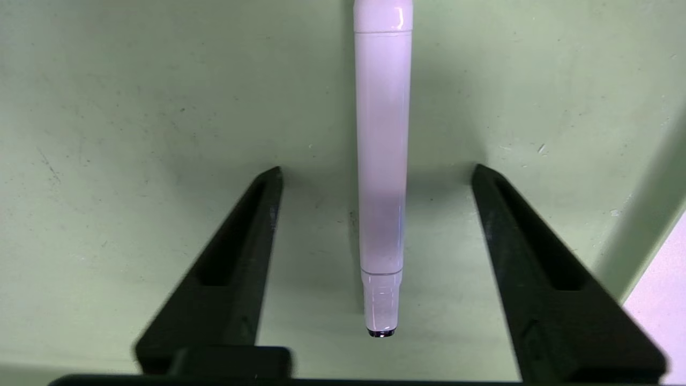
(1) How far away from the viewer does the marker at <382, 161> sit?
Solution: 10.6 cm
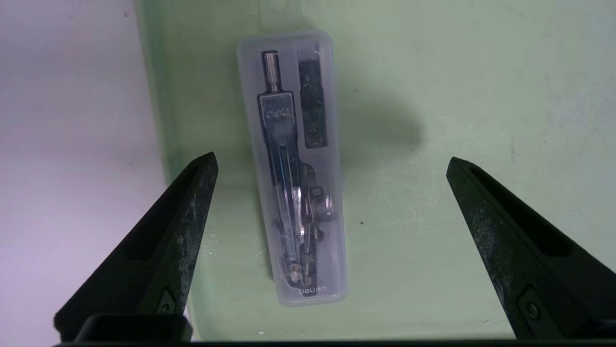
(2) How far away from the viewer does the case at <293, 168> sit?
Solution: 13.2 cm
